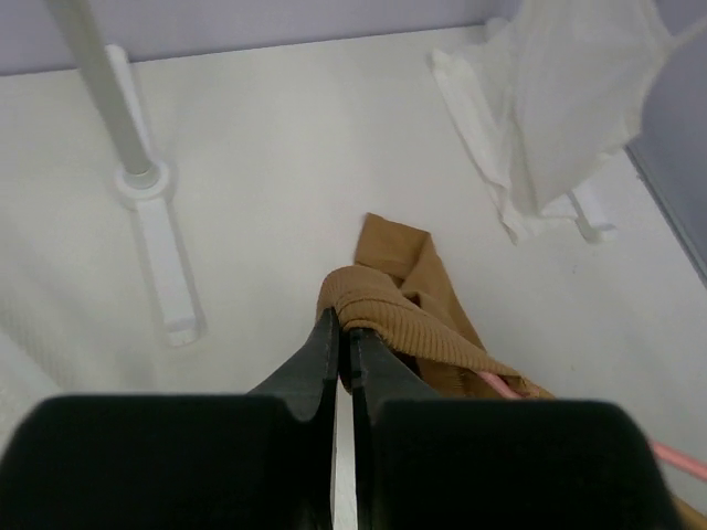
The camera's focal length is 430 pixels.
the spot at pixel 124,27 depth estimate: 48.5 centimetres
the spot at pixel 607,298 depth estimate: 52.6 centimetres
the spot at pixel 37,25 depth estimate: 45.6 centimetres
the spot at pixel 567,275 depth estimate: 52.8 centimetres
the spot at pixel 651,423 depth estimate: 47.8 centimetres
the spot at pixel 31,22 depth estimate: 45.1 centimetres
